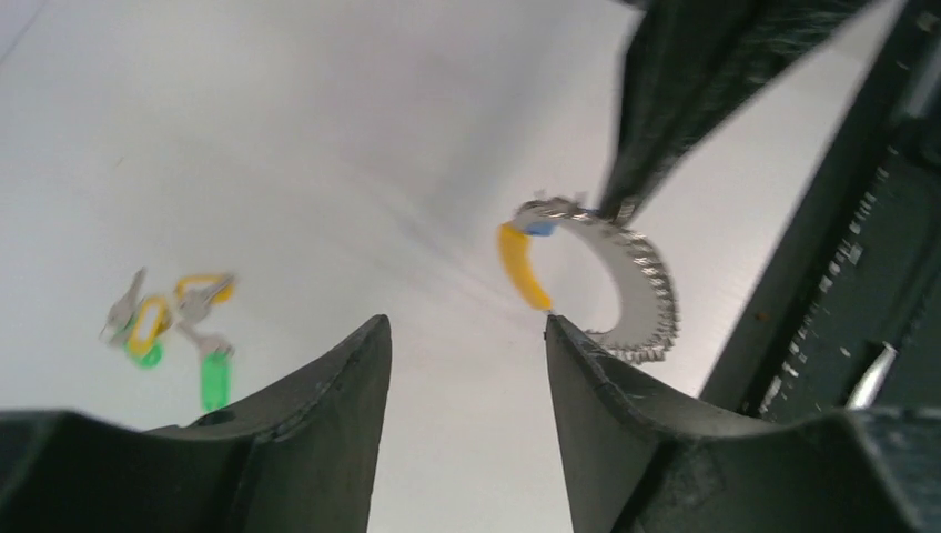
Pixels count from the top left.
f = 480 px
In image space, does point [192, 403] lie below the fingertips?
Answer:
yes
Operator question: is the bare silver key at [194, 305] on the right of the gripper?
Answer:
no
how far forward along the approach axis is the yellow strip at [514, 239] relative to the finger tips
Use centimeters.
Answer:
8.2 cm
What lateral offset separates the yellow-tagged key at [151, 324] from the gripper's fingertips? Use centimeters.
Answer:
left: 26.5 cm
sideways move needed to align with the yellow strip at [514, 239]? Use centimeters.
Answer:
right: 2.2 cm
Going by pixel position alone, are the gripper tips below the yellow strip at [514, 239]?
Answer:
yes
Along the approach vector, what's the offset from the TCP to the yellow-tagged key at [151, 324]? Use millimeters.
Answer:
135 mm
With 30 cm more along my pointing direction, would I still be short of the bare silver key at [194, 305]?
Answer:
no
